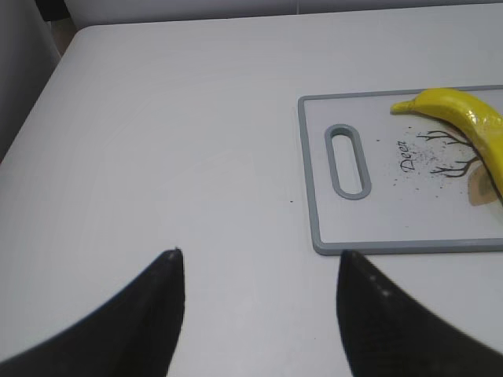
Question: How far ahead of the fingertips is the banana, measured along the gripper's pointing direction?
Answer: approx. 0.332 m

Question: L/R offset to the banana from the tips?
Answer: 0.223 m to the right

